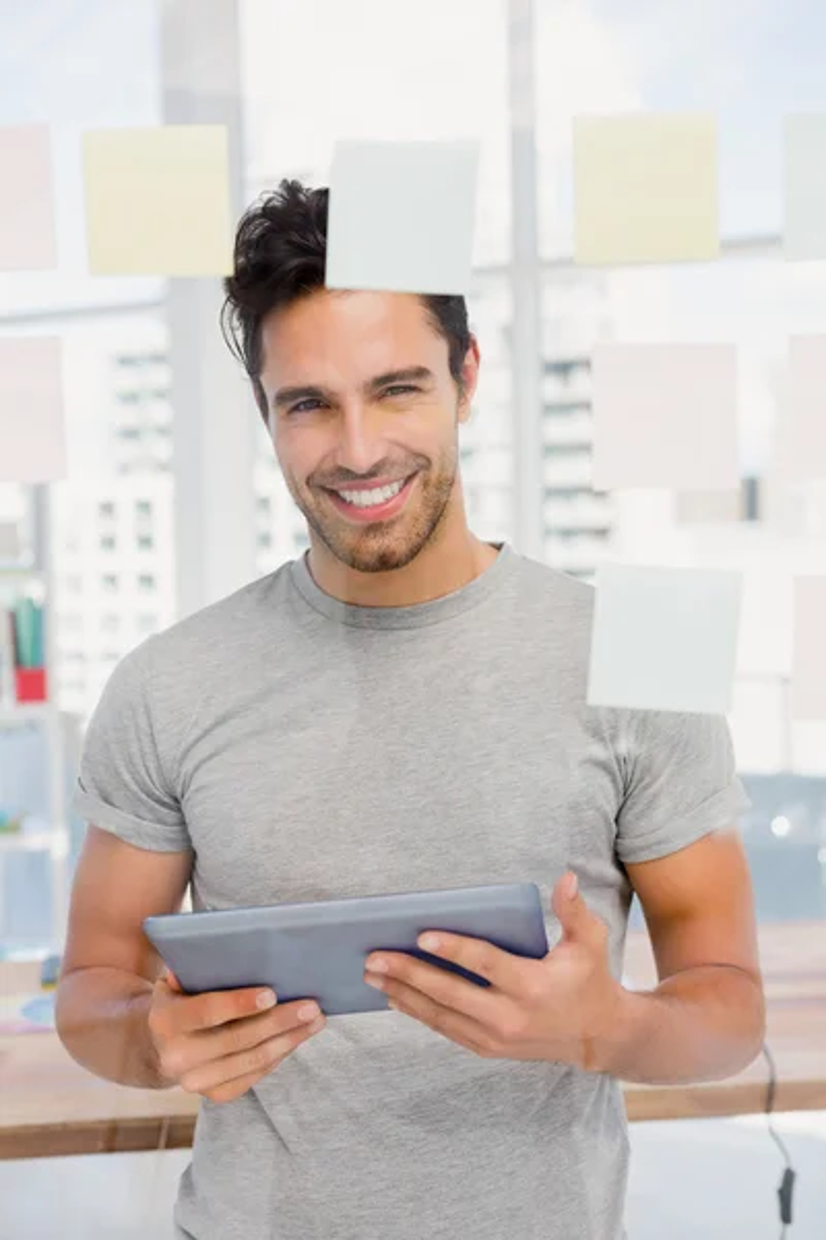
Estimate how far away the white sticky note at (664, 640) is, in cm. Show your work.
Endpoints: (592, 640), (738, 640)
Physical size: about 9.4 cm
Size in pixels = 738 - 592 = 146 px
Focal length: about 1310 px
Distance = focal length * physical size / size in pixels = 1310 * 9.4 / 146 = 84.3 cm
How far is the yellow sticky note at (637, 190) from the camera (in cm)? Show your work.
Endpoints: (645, 115), (645, 264)
Physical size: about 9.6 cm
Size in pixels = 264 - 115 = 149 px
Distance = focal length * physical size / size in pixels = 1310 * 9.6 / 149 = 84.4 cm
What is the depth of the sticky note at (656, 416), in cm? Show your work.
Endpoints: (665, 344), (665, 488)
Physical size: about 9.5 cm
Size in pixels = 488 - 344 = 144 px
Distance = focal length * physical size / size in pixels = 1310 * 9.5 / 144 = 86.4 cm
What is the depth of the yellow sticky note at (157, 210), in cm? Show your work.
Endpoints: (166, 125), (166, 277)
Physical size: about 9.6 cm
Size in pixels = 277 - 125 = 152 px
Distance = focal length * physical size / size in pixels = 1310 * 9.6 / 152 = 82.7 cm
